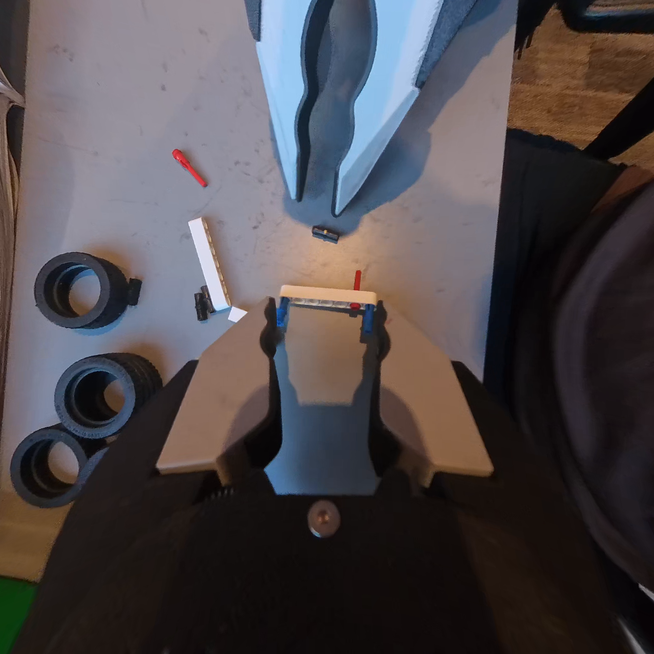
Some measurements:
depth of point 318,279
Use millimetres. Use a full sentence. The distance from the camera to point 318,279 is 165 millimetres.
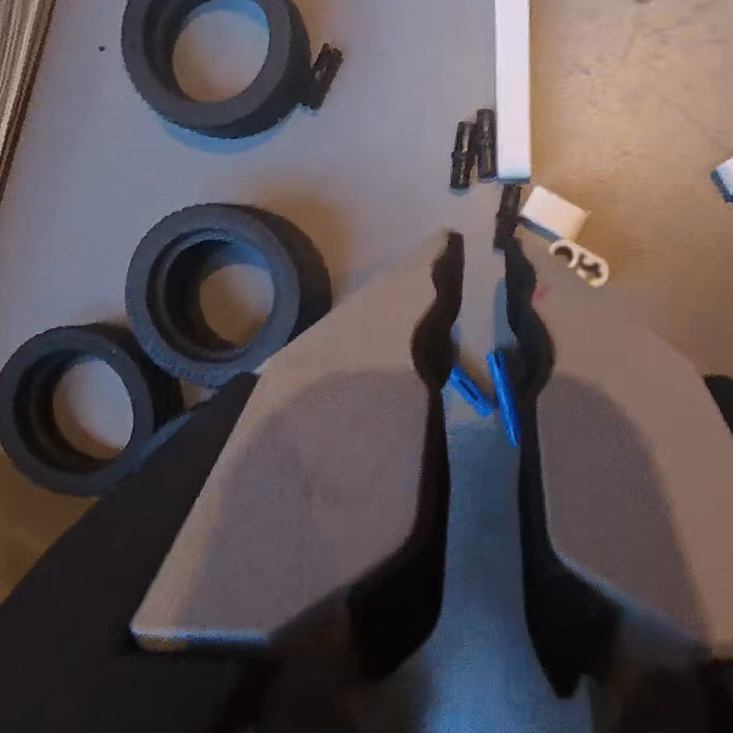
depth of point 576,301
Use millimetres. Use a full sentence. The distance from the camera to point 576,301 is 105 millimetres.
